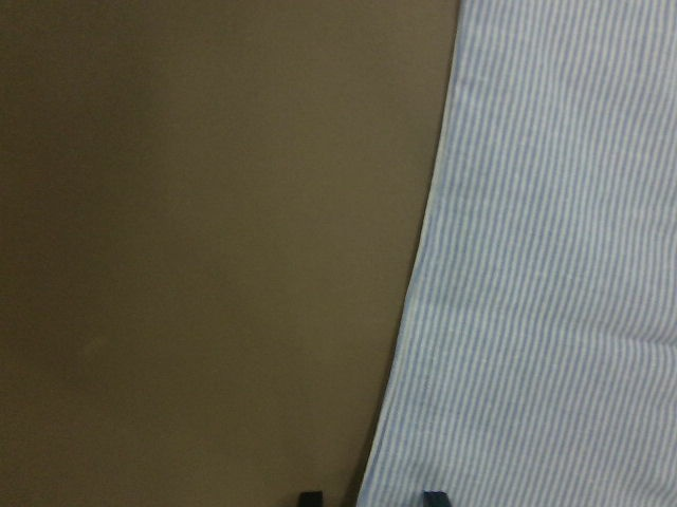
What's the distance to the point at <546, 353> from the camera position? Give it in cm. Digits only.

15.3

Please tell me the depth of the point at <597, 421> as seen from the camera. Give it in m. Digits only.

0.153

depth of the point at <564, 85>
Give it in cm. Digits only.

15.3

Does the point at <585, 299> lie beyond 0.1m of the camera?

yes

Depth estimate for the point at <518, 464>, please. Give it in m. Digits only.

0.153

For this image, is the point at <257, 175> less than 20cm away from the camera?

yes

